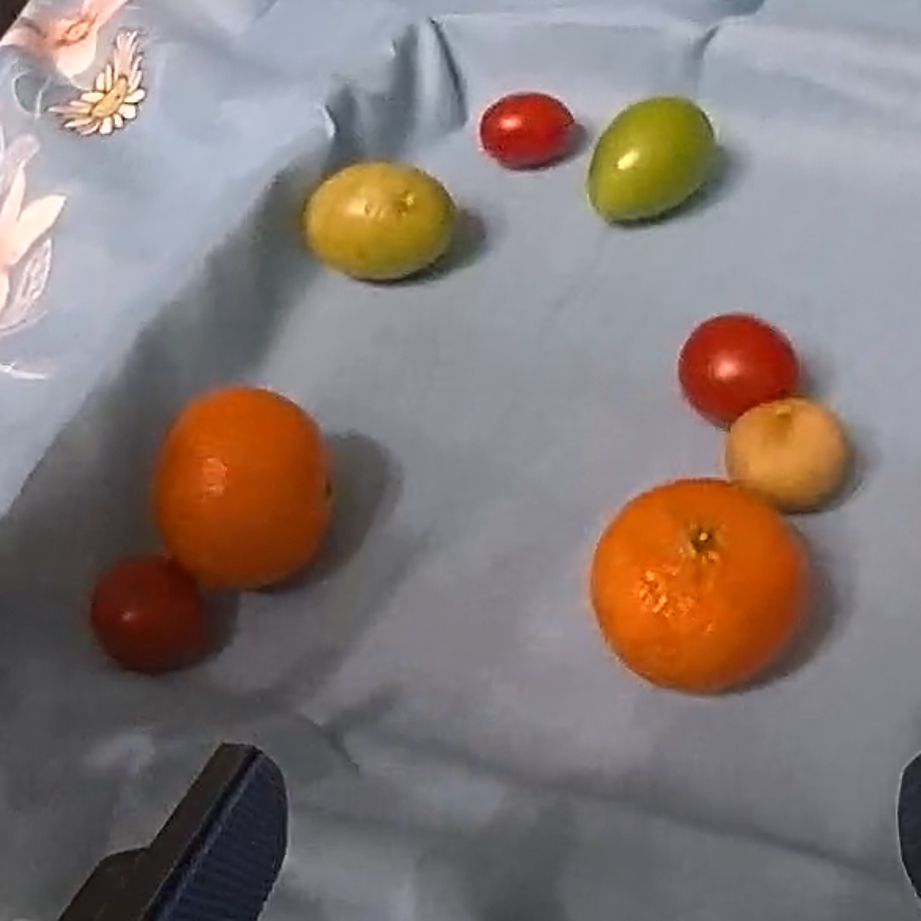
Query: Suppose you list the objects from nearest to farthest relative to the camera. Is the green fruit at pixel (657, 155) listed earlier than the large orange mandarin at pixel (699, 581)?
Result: No.
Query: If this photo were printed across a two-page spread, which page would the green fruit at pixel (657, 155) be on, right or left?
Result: Right.
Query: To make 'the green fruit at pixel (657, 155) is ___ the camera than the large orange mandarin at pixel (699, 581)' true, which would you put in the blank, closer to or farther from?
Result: Farther from.
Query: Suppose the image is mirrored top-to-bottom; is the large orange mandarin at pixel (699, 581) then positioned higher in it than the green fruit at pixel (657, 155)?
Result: Yes.
